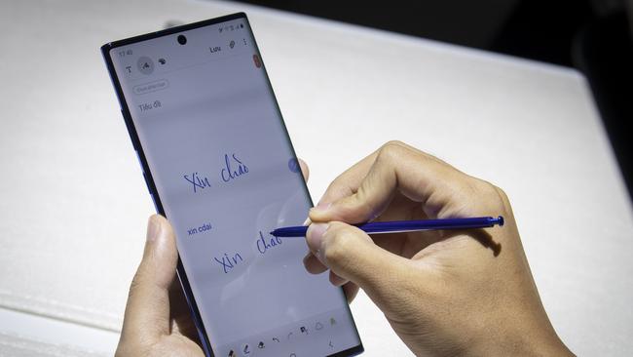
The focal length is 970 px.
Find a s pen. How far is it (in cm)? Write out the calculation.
Pixel: (403, 225)
Edge pixels: (271, 233), (502, 221)
Span in the image = sqrt((502 - 271)**2 + (233 - 221)**2) = 231 px
Physical span ~ 10.3 cm
Depth = focal length * physical span / span in the image = 970 * 10.3 / 231 = 43.3 cm
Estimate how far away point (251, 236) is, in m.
0.466
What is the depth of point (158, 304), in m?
0.435
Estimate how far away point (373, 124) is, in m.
0.591
